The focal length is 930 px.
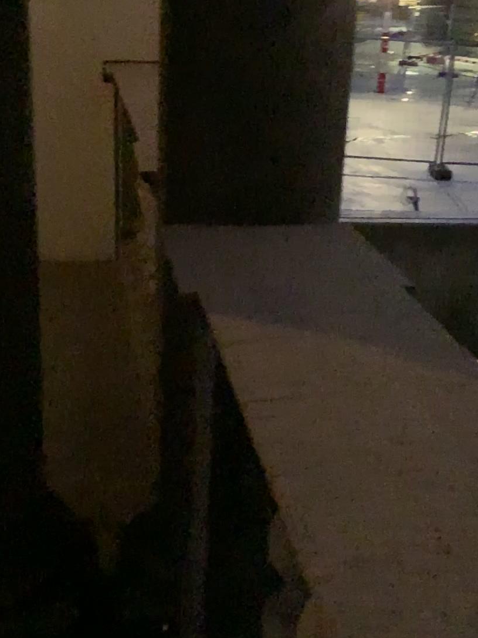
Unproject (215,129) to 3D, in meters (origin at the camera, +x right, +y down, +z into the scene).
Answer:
(-0.05, -0.38, 1.87)

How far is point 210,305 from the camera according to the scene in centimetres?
139

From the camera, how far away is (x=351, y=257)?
1.68 m

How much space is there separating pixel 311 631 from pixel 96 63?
3.68 metres

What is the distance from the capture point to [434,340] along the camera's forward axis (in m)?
1.31

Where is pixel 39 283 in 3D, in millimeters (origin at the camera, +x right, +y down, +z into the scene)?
(-928, -166, 4382)

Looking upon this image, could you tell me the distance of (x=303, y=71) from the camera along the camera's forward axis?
1847 mm

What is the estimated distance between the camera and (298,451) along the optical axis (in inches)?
39.2

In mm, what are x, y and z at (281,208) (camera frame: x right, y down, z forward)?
(87, -229, 1927)

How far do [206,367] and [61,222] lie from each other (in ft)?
9.55

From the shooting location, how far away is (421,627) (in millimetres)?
733

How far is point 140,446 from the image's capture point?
301cm

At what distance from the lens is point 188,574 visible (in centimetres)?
210

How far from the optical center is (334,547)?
2.74ft
